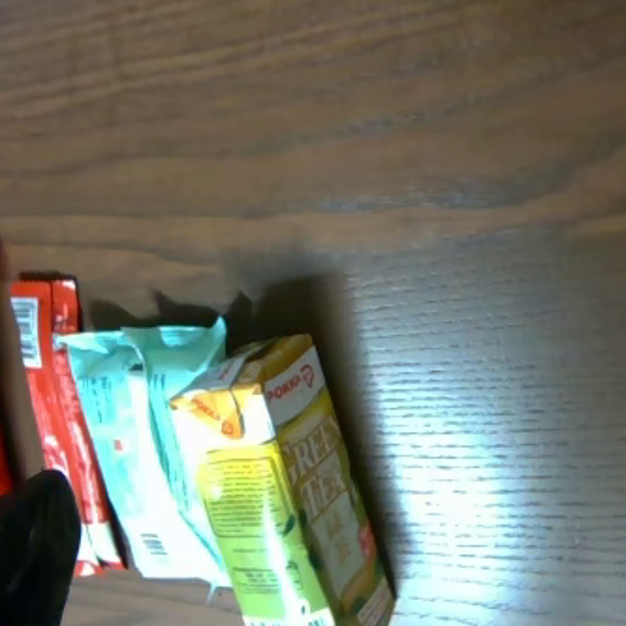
If objects in the photo were listed from top to bottom, which of the red snack packet @ (44, 301) or the package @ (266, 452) would come later?
Answer: the package
If a robot misplaced the package onto the pale green packet @ (136, 365)'s location, which direction in the image fixes it, right or left?
Answer: right
Once the picture is given a quarter turn to the right, is the pale green packet @ (136, 365) positioned higher or lower than the package?
Answer: higher
If only the left half of the picture were blacked out, would the red snack packet @ (44, 301) be mostly blacked out too?
Answer: yes
Swiping the red snack packet @ (44, 301) away from the gripper: left or right, from the camera's view?
Answer: left
